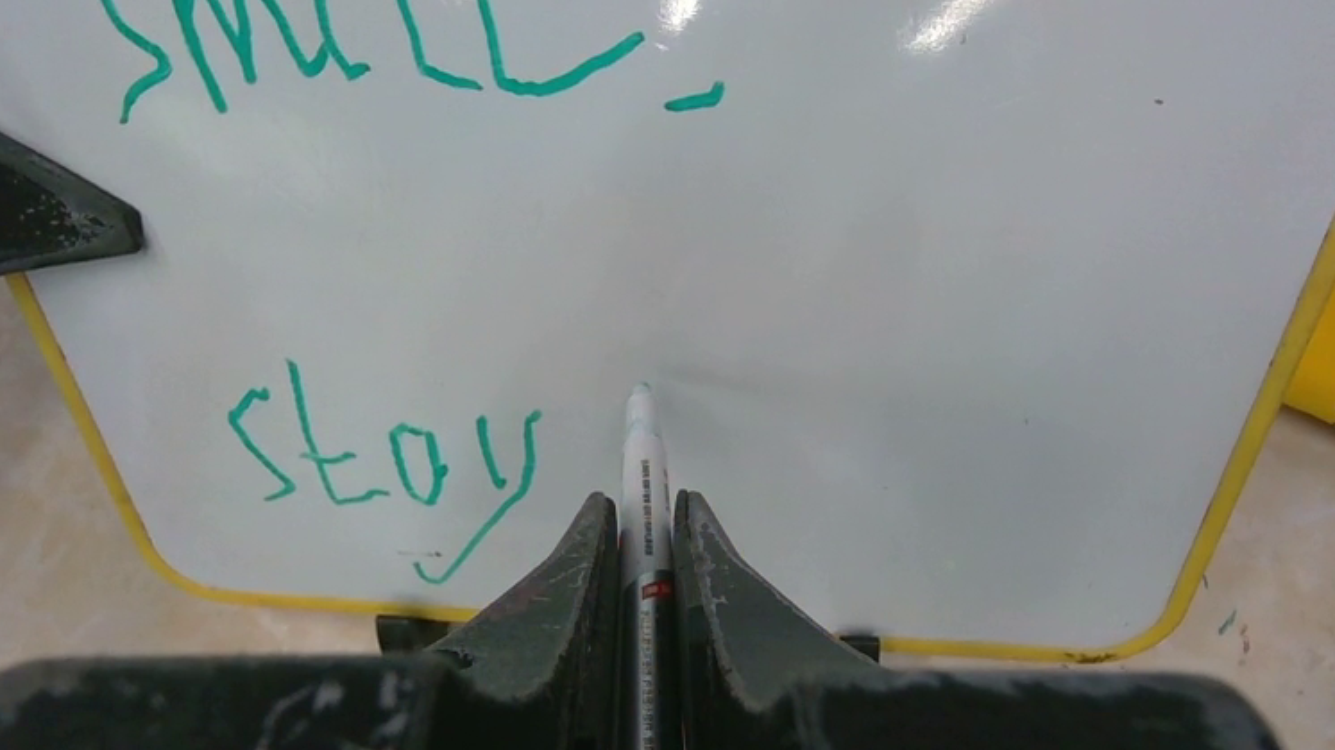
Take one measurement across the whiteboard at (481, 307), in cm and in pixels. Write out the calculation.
True size ≈ 33.7 cm
Opposite edges: (42, 307), (1292, 307)
Size in pixels = 1292 - 42 = 1250 px
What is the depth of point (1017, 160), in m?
0.17
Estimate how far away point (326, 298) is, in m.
0.21
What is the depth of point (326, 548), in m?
0.26
